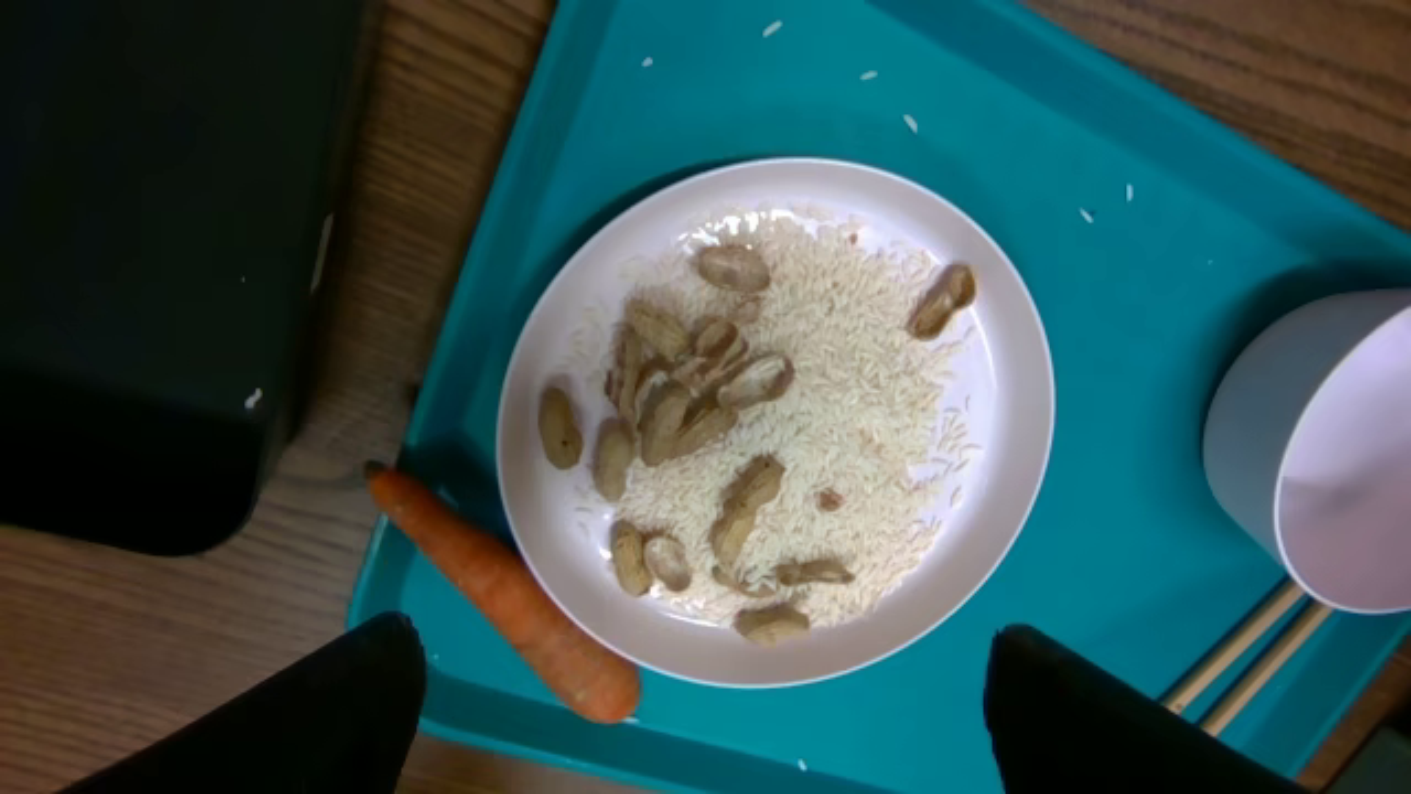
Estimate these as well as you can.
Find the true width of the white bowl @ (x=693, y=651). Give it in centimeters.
18.3 centimeters.
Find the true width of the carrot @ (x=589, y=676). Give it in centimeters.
2.0 centimeters.
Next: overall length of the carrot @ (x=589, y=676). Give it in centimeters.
12.4 centimeters.
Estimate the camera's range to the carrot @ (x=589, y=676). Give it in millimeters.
245 millimeters.
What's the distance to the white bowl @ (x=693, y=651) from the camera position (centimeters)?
26.3 centimeters.
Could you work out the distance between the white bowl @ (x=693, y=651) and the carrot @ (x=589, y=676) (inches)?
1.6 inches.
